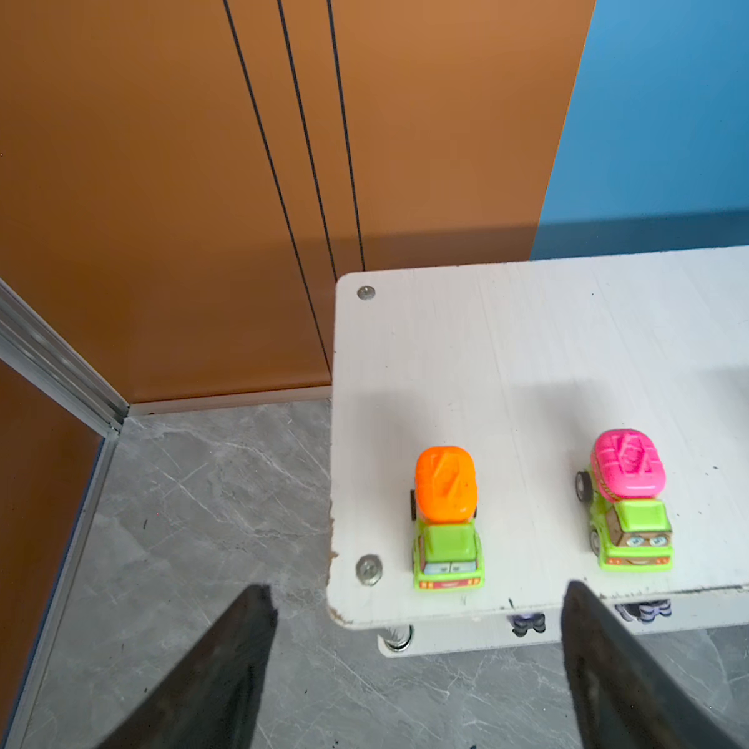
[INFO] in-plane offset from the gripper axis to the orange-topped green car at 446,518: Right: 1.4 centimeters, down: 3.8 centimeters.
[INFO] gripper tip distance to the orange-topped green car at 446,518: 7.5 centimeters.
